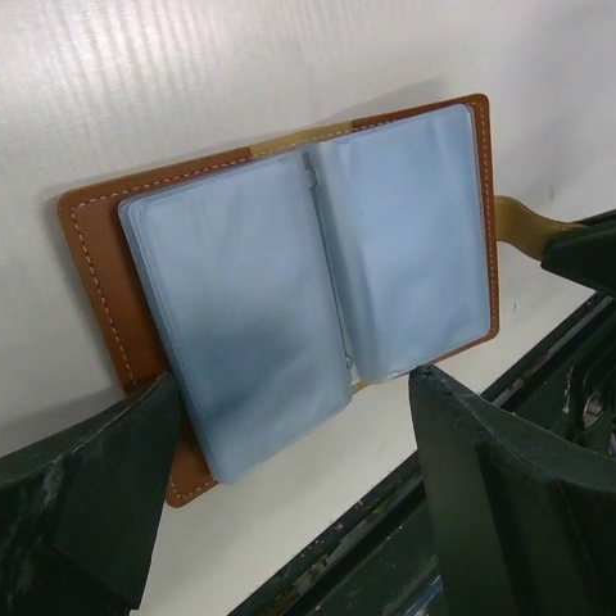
Q1. How wide is the wallet, for grasping purposes, in m? Reply in plain English.
A1. Somewhere near 0.097 metres.

Q2. Tell me the distance from the camera to the wallet. (in m) Reply in plain English.
A2. Approximately 0.163 metres.

